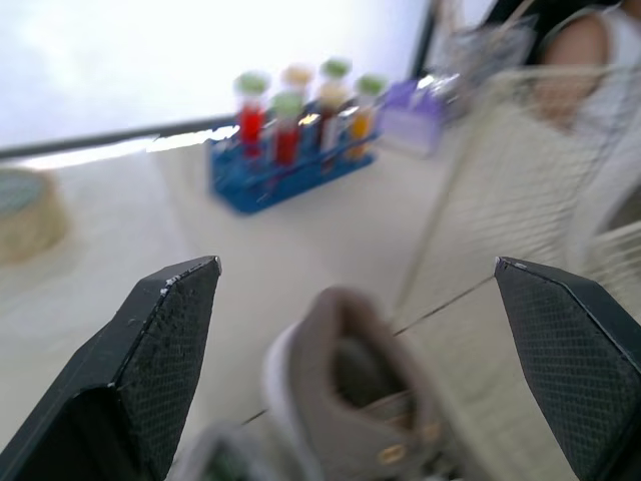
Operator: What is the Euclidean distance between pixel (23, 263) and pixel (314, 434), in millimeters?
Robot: I get 296 millimeters.
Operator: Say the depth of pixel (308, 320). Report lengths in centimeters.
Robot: It's about 23.1 centimeters away.
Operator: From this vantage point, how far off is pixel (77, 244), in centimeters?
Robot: 36.8 centimeters from the camera.
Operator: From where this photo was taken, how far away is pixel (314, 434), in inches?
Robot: The camera is 8.0 inches from pixel (314, 434).
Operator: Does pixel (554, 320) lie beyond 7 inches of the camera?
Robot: no
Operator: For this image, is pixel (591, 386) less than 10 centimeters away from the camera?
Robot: yes
